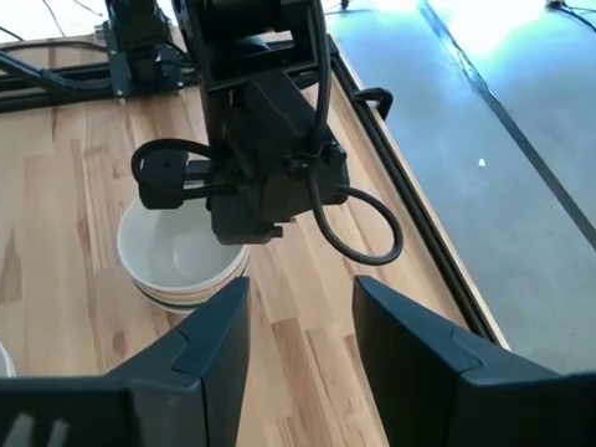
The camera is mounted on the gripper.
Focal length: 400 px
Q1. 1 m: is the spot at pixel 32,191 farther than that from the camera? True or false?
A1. false

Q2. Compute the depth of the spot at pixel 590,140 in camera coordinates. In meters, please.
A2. Close to 2.159 m.

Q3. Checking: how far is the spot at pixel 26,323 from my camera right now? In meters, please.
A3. I'd estimate 0.503 m.

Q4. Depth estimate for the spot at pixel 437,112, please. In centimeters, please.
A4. About 209.6 cm.

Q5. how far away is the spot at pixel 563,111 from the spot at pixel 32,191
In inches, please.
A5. My estimate is 99.2 in.

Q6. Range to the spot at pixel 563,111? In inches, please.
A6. About 88.5 in from the camera.

